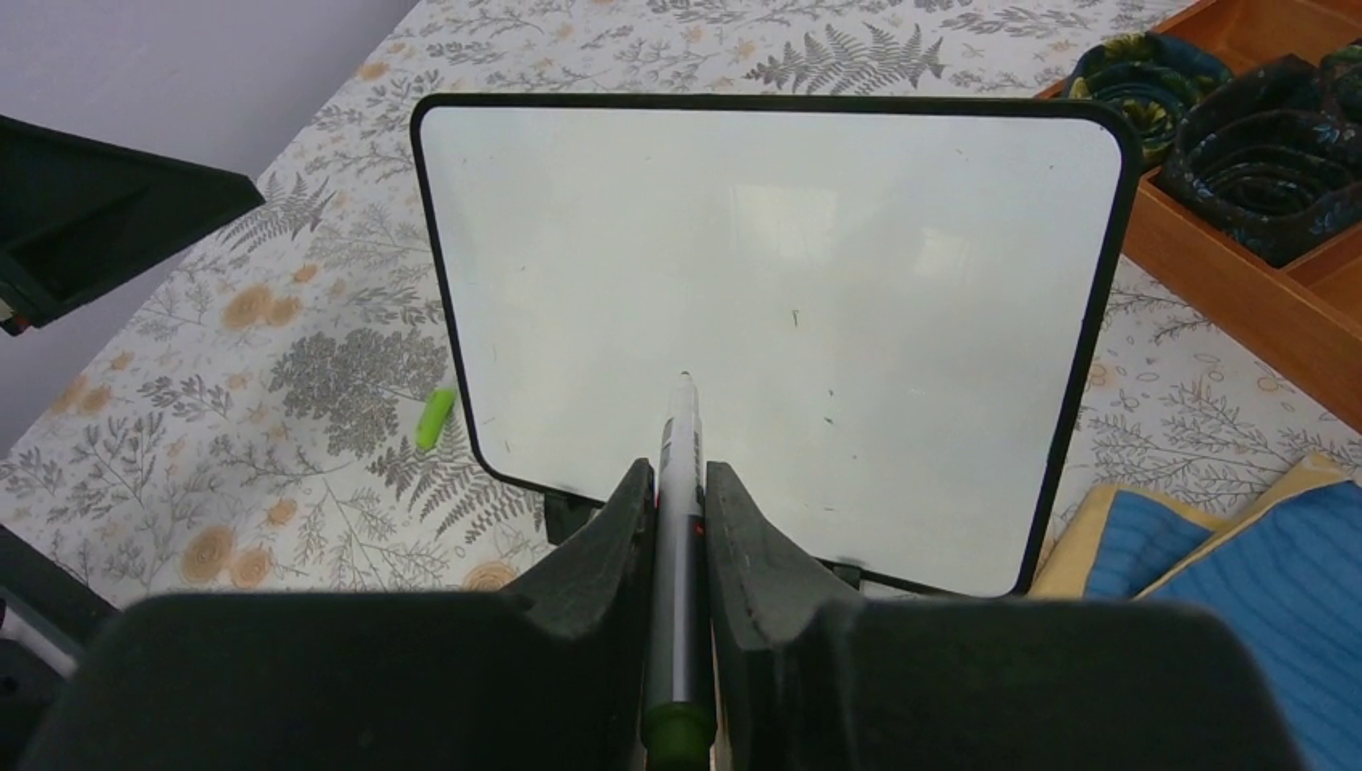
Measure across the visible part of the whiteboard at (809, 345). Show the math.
Real span ~ 29.5 cm
Edge pixels: (455, 341), (1090, 349)
Span in pixels = sqrt((1090 - 455)**2 + (349 - 341)**2) = 635 px
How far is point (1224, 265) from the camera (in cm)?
35.0
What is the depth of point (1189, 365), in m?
0.368
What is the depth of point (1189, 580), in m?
0.292
